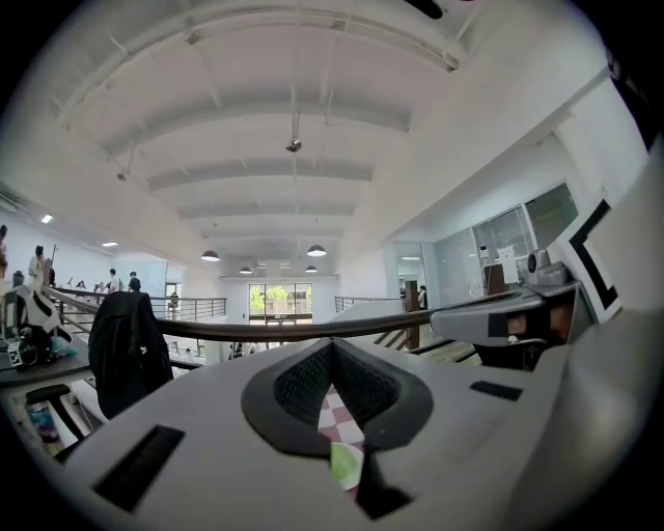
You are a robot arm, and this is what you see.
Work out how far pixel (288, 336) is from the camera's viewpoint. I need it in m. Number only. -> 0.63
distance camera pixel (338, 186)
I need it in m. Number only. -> 3.61
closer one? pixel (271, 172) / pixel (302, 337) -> pixel (302, 337)
